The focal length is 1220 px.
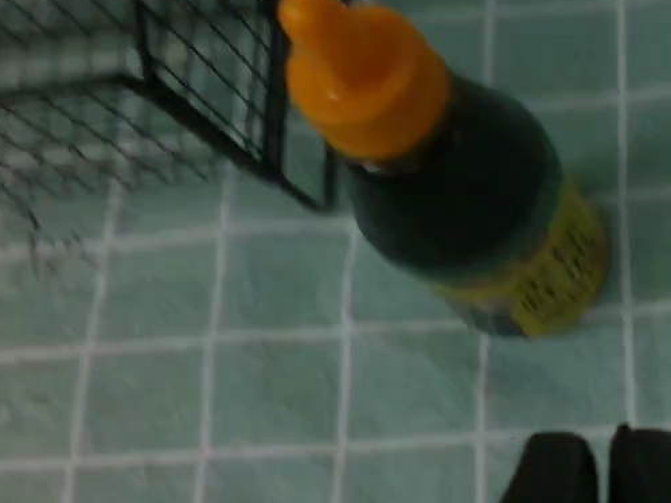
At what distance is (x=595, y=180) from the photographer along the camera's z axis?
0.402m

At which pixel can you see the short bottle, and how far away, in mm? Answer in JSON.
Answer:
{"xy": [457, 184], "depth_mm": 293}

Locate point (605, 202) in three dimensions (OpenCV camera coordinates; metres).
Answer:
(0.089, -0.016, 0.398)

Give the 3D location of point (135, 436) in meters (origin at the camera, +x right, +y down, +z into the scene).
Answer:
(-0.066, 0.062, 0.437)

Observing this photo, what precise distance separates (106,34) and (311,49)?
0.264m

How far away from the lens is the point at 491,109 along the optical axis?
0.981 feet

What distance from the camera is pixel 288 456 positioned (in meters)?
0.412

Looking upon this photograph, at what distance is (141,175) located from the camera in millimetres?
471

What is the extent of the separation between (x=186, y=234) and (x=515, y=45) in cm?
13.6

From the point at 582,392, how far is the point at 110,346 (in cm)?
17.0

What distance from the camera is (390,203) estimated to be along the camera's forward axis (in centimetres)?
29.6

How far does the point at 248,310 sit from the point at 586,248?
5.13 inches

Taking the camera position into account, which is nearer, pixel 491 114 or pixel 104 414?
pixel 491 114

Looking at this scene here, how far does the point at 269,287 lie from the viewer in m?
0.434

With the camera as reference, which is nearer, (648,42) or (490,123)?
(490,123)

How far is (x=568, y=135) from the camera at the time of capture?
1.351 feet

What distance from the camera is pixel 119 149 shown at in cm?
47.7
